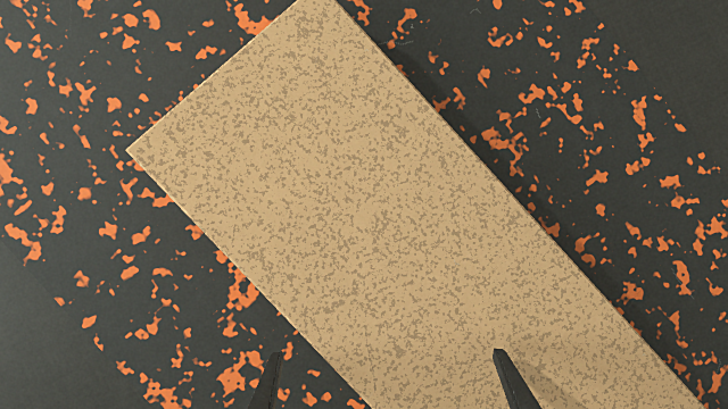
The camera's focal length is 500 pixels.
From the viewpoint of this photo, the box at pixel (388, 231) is 0.160 m away.
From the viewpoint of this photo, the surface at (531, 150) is 0.189 m away.
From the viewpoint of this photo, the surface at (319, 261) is 0.157 m away.
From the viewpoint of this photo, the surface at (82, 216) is 0.172 m away.
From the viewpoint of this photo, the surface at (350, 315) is 0.158 m away.
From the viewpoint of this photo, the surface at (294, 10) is 0.158 m away.
